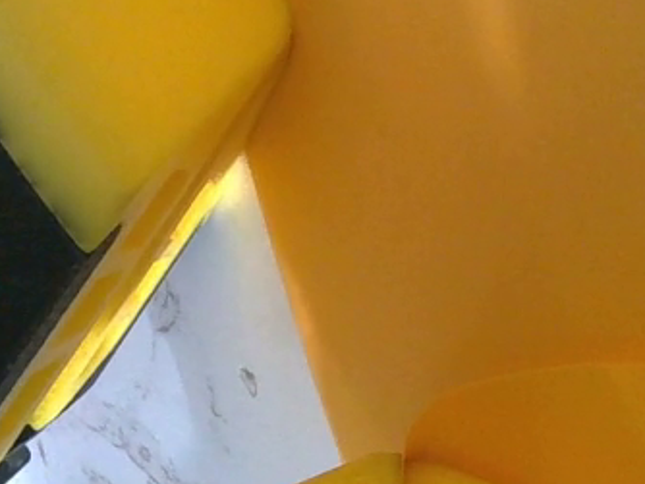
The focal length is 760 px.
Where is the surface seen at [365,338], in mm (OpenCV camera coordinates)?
(6, 13, 102)

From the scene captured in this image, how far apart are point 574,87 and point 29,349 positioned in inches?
2.05

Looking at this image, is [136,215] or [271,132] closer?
[136,215]

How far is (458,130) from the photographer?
0.262ft

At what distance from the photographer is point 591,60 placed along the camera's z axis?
66 millimetres

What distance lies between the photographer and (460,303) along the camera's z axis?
8.6 cm

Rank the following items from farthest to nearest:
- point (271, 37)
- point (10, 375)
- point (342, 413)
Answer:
point (342, 413)
point (271, 37)
point (10, 375)

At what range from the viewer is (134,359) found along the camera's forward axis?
16.5cm

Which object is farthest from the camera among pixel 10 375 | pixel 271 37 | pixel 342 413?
pixel 342 413

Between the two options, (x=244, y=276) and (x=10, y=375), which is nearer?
(x=10, y=375)

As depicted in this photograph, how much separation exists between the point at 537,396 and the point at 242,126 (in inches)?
1.84

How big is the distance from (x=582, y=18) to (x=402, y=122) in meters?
0.026

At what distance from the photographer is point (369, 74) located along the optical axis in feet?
0.290

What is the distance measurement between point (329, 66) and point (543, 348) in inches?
1.67

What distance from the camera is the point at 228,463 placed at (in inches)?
5.63

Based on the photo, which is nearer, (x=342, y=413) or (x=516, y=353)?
(x=516, y=353)

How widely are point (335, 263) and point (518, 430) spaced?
0.109ft

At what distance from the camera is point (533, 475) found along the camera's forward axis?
0.273 feet

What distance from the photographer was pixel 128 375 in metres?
0.170

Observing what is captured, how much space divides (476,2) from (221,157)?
0.037m

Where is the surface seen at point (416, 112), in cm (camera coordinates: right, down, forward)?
(1.1, -1.5, 8.4)

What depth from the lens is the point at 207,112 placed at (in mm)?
72

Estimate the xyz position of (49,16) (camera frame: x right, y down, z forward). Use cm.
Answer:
(-2.2, -1.9, 6.4)
